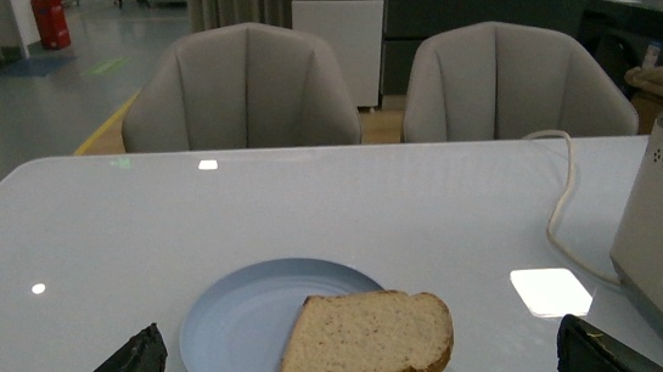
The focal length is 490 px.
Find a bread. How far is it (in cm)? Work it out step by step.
Position in the image: (364, 339)
Endpoints: (285, 348), (453, 334)
Size in the image = √((453 - 285)² + (348 - 334)²) = 169 px
True size ≈ 13.8 cm
Distance = focal length × true size / size in the image = 490 × 13.8 / 169 = 40.0 cm
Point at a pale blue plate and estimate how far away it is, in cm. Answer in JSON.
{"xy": [236, 332], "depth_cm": 45.2}
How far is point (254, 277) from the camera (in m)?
0.501
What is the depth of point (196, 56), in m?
0.992
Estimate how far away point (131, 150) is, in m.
0.962
